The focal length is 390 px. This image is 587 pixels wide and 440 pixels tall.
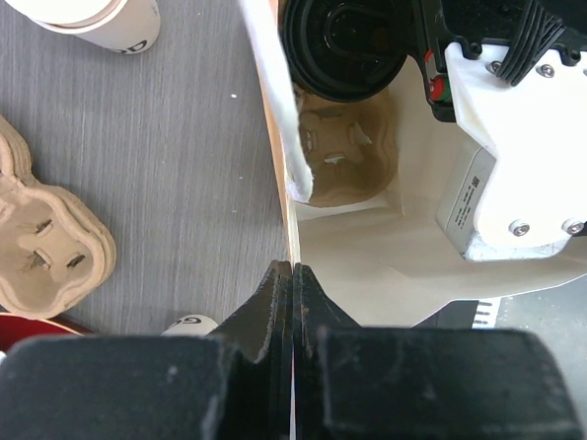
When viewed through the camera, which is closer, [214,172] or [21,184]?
[21,184]

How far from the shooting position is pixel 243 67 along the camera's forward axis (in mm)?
379

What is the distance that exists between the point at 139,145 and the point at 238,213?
118mm

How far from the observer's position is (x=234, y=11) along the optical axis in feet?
1.22

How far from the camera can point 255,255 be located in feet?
1.34

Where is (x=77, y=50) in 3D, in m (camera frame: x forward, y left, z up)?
(0.370, 0.206, 0.161)

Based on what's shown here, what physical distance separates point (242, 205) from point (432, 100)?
275mm

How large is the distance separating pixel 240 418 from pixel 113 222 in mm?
397

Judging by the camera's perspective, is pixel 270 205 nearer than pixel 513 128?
No

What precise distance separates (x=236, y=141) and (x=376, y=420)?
37.7cm

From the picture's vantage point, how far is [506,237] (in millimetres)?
142

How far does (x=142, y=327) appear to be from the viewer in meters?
0.41

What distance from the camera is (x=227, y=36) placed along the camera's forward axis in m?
0.37

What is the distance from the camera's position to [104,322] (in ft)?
1.35

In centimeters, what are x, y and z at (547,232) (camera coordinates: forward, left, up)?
(13.9, -9.3, -0.5)

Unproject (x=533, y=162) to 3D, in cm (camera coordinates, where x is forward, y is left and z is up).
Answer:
(12.3, -7.7, 1.9)

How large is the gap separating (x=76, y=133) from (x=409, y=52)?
323 millimetres

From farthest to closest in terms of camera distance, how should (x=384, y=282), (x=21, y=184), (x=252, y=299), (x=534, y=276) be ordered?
1. (x=21, y=184)
2. (x=384, y=282)
3. (x=534, y=276)
4. (x=252, y=299)

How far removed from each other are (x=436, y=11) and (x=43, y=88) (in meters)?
0.38

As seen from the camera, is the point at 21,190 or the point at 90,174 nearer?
the point at 21,190

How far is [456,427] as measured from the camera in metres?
0.03

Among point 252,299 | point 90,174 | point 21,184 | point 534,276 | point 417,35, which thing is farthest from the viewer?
point 90,174

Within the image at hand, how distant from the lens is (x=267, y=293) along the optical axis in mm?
107
